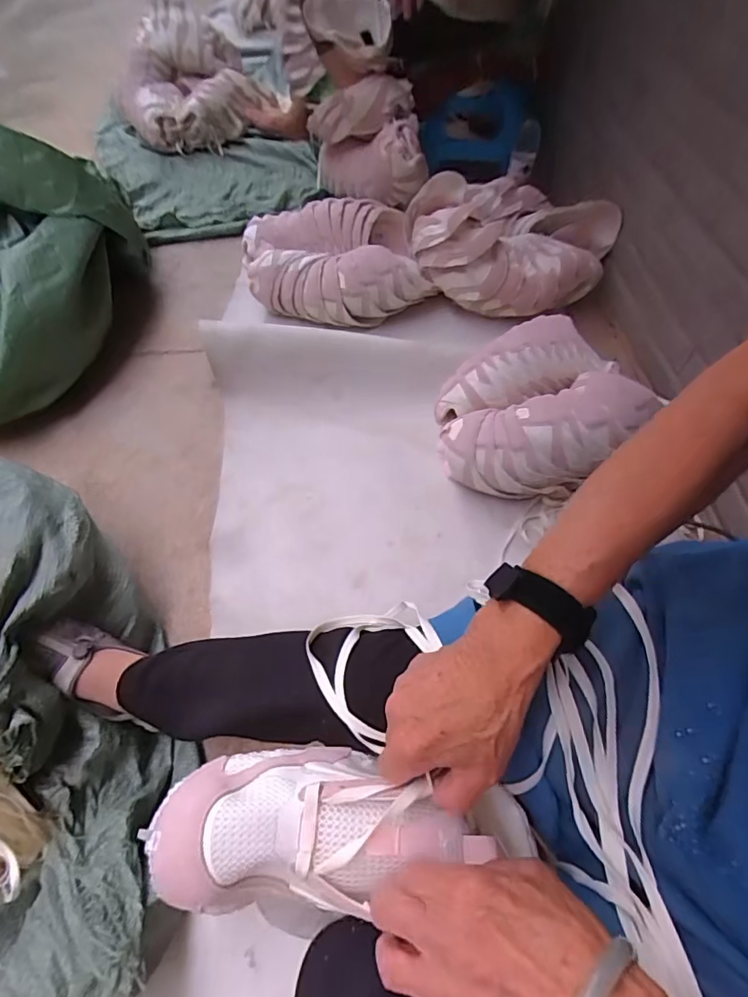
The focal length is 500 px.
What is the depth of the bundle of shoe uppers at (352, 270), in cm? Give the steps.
Opposite edges: (248, 286), (437, 288)
Real span ≈ 41.8 cm
Span in pixels = √((437 − 248)² + (288 − 286)²) = 189 px
Distance = focal length × real span / span in pixels = 500 × 41.8 / 189 = 110.6 cm
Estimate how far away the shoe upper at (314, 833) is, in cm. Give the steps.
Opposite edges: (140, 835), (536, 848)
Real span ≈ 26.4 cm
Span in pixels = √((536 − 140)² + (848 − 835)²) = 396 px
Distance = focal length × real span / span in pixels = 500 × 26.4 / 396 = 33.3 cm
